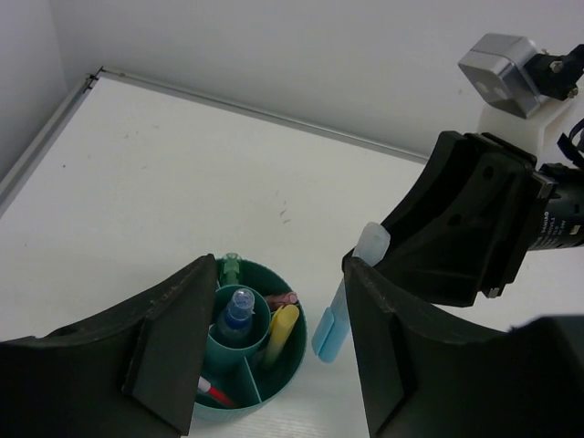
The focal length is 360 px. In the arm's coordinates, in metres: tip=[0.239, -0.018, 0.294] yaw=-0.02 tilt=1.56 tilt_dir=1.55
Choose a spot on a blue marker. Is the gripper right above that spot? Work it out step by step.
Blue marker: pixel (339, 315)
Going straight down, the gripper lands at: (209, 403)
Offset right in the image ≈ 0.069 m
Offset up in the image ≈ 0.028 m
Image right, in the arm's axes = (cos(yaw), sin(yaw)) = (cos(-0.02), sin(-0.02)) = (1.000, -0.020)
Image up, in the arm's axes = (-sin(yaw), cos(yaw)) = (0.020, 1.000)
Move = offset right × image right + offset up × image up = 0.069 × (1.000, -0.020) + 0.028 × (0.020, 1.000) = (0.070, 0.027) m
Goal = tip + move = (0.239, -0.018) + (0.070, 0.027) = (0.309, 0.009) m
Length of the move = √(0.070² + 0.027²) = 0.075 m
Lined up (within 0.02 m)? 0.075 ≥ 0.02, so no
